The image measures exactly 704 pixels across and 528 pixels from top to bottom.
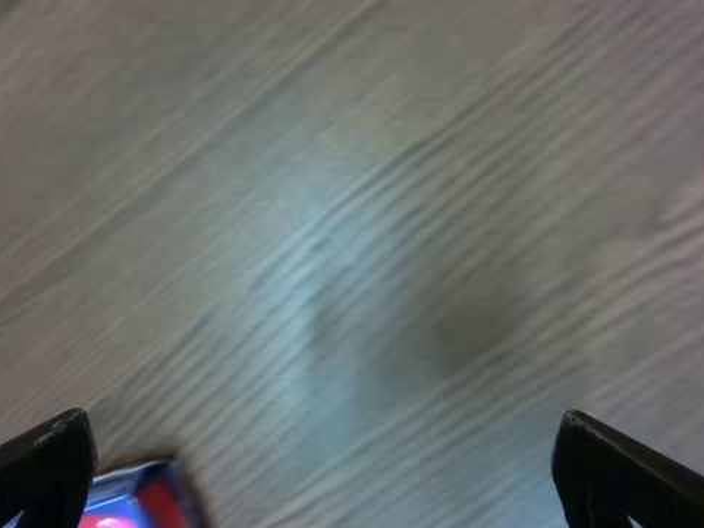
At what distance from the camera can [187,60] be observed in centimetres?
29.9

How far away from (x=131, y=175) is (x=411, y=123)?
18.1cm

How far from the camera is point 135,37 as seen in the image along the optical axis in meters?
0.302

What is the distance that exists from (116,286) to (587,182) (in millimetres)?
295

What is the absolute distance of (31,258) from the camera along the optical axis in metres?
0.304

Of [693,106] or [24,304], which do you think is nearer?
[693,106]

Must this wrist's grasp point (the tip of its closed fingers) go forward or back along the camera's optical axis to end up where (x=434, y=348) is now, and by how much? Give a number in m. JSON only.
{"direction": "forward", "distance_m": 0.191}

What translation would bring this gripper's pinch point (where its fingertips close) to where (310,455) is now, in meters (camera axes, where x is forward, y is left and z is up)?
(0.195, 0.019, -0.083)

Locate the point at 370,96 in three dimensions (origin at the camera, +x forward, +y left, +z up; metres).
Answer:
(0.291, -0.011, 0.102)

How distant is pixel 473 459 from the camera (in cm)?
28.4

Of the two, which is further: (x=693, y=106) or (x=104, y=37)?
(x=104, y=37)

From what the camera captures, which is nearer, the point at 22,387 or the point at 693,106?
the point at 693,106

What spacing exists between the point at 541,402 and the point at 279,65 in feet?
0.843

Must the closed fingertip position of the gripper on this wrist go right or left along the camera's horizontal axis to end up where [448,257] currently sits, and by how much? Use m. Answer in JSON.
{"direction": "right", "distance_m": 0.063}

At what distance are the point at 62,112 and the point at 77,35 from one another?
0.052 meters

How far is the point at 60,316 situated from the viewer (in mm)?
302

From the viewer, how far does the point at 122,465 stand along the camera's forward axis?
11.74 inches

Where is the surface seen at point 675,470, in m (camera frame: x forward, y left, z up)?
(0.071, -0.047, -0.030)

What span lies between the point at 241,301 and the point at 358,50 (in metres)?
0.171

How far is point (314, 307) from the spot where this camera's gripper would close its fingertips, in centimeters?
19.7

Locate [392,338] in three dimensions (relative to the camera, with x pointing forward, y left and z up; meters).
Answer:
(0.288, -0.024, -0.044)

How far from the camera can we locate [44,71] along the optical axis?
0.306 metres

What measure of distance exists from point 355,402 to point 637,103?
23.8 cm

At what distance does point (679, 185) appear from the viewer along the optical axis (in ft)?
0.915

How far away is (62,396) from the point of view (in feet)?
0.988
